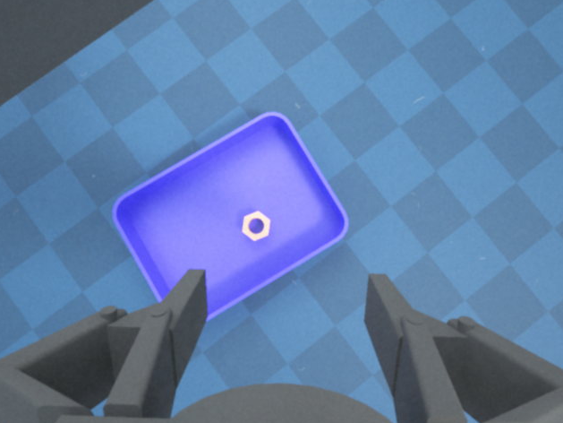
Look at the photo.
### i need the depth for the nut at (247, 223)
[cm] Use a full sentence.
The depth of the nut at (247, 223) is 24.3 cm.

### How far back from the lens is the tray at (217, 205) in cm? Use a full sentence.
The distance between the lens and the tray at (217, 205) is 25.4 cm.

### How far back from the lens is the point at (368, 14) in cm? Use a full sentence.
The point at (368, 14) sits 27.1 cm from the camera.

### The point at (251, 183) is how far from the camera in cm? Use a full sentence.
Seen from the camera, the point at (251, 183) lies at a depth of 25.5 cm.

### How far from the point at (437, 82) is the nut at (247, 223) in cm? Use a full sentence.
The distance from the nut at (247, 223) to the point at (437, 82) is 19.4 cm.

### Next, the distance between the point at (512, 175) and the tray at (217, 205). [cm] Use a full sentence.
The real-world distance between the point at (512, 175) and the tray at (217, 205) is approximately 23.8 cm.

